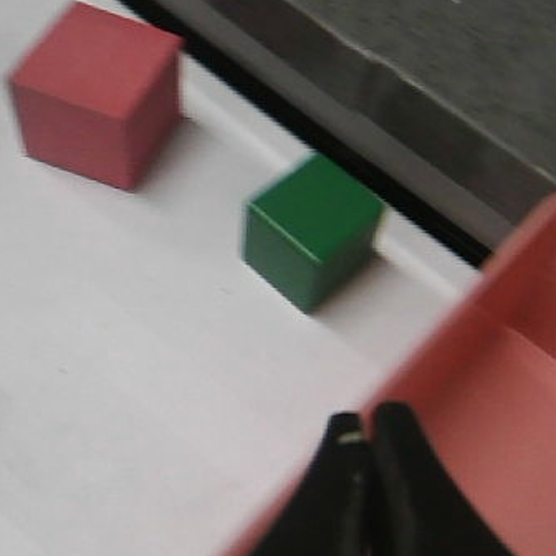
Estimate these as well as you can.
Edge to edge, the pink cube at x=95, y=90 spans 8.3 centimeters.
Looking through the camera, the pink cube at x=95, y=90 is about 37.7 centimeters away.
